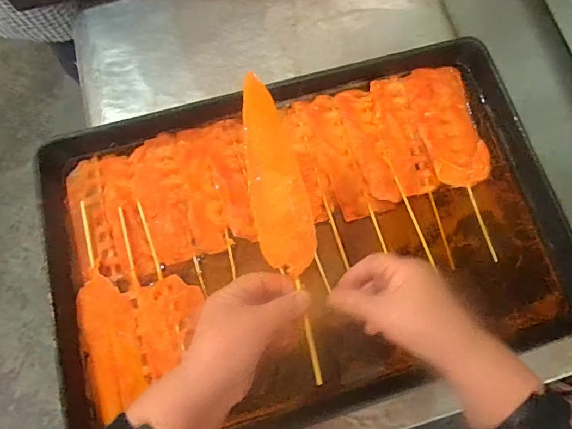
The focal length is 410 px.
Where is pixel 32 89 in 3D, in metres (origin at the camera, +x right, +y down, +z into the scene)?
(-0.942, -0.468, 1.632)

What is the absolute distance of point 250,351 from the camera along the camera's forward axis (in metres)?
0.324

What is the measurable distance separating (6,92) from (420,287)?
1.728 metres

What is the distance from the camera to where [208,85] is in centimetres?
58.4

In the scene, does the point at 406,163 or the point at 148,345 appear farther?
the point at 406,163

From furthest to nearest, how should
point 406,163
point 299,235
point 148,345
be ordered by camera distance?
point 406,163
point 148,345
point 299,235

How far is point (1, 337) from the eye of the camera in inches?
48.35

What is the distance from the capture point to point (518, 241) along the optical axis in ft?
1.661

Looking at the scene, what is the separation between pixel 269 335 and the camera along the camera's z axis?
0.335m

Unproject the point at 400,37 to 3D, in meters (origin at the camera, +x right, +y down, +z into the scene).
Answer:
(0.172, -0.265, 0.604)

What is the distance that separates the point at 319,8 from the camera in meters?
0.630

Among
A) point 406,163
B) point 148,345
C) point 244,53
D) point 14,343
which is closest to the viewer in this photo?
point 148,345

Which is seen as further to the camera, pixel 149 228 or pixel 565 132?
pixel 565 132

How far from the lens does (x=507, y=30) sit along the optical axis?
66.2cm

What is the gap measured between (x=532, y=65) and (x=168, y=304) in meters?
0.646

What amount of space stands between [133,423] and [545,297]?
467 millimetres

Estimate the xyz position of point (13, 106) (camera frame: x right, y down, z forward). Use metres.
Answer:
(-0.986, -0.392, 1.594)

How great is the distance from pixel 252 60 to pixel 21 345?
107.1cm

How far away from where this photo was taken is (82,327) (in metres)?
0.495

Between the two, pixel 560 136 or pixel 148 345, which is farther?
pixel 560 136

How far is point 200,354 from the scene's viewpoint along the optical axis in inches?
12.54

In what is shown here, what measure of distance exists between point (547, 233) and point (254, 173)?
0.395 metres

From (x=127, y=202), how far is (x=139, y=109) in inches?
5.60
